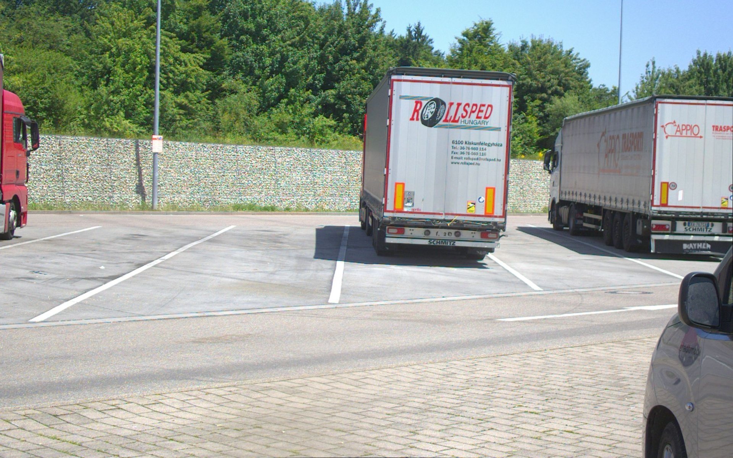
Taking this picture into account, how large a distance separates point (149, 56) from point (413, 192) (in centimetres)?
2686

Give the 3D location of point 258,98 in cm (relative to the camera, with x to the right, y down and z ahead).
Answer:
(-436, -519, 5409)

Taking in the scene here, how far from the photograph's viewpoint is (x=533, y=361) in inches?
443

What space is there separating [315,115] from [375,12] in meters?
6.97

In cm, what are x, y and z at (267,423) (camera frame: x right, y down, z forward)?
(-59, 122, 805)

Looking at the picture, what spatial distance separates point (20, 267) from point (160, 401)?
48.5 ft

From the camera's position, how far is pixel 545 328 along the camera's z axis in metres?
15.5

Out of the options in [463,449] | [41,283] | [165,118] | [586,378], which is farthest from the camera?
[165,118]

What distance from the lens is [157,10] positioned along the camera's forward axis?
5349cm

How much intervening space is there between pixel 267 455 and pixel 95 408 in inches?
62.9

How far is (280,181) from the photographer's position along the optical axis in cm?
5289

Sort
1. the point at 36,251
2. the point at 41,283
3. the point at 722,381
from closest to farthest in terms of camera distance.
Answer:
the point at 722,381
the point at 41,283
the point at 36,251

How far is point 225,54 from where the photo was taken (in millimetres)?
55703

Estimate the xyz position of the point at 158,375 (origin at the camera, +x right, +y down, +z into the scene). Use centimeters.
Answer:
(-168, 122, 1069)

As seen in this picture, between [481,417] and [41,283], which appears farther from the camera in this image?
[41,283]

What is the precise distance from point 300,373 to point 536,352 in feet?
7.05

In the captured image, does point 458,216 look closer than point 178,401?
No

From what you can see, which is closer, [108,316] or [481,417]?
[481,417]

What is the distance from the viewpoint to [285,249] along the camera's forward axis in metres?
29.9

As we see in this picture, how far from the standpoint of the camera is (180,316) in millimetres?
16679

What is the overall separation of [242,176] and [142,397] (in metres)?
42.8

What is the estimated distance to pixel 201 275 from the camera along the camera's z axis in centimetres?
2250

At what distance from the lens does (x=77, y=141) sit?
4642 cm
